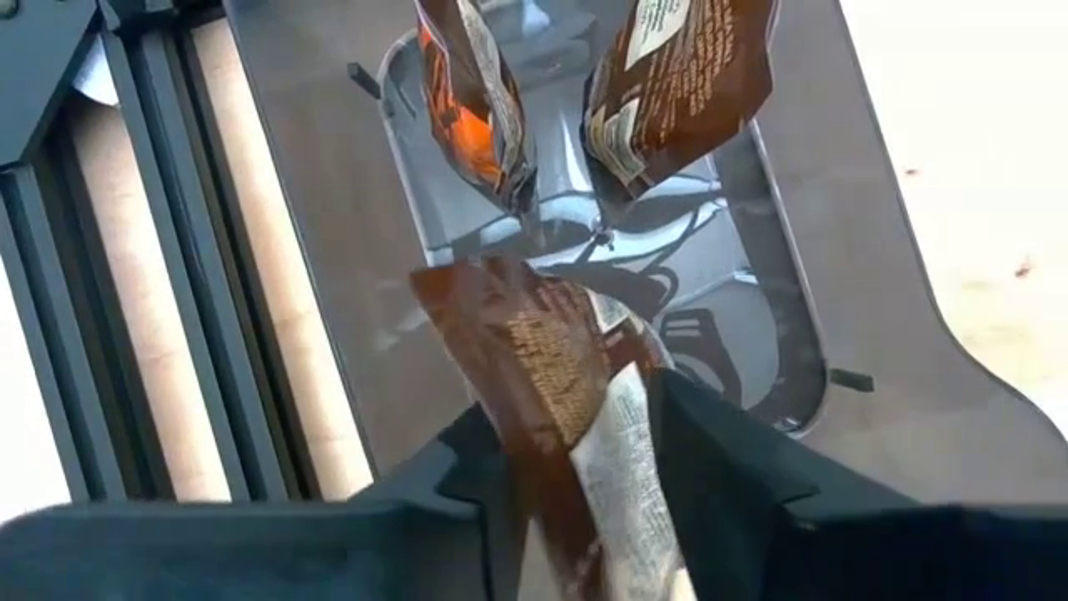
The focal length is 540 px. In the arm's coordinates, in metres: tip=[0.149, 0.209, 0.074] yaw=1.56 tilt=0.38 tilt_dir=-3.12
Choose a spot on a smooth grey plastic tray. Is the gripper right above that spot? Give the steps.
Smooth grey plastic tray: at (785, 286)
Going straight down, the gripper lands at: (588, 400)
Offset right in the image ≈ 0.074 m
Offset up in the image ≈ 0.029 m
Image right, in the arm's axes = (cos(yaw), sin(yaw)) = (cos(1.56), sin(1.56)) = (0.011, 1.000)
Image up, in the arm's axes = (-sin(yaw), cos(yaw)) = (-1.000, 0.011)
Move = offset right · image right + offset up · image up = 0.074 · (0.011, 1.000) + 0.029 · (-1.000, 0.011) = (-0.028, 0.074) m
Goal = tip + move = (0.149, 0.209) + (-0.028, 0.074) = (0.121, 0.283) m
Length of the move = √((-0.028)² + 0.074²) = 0.079 m
Lined up (within 0.02 m)? 0.079 ≥ 0.02, so no
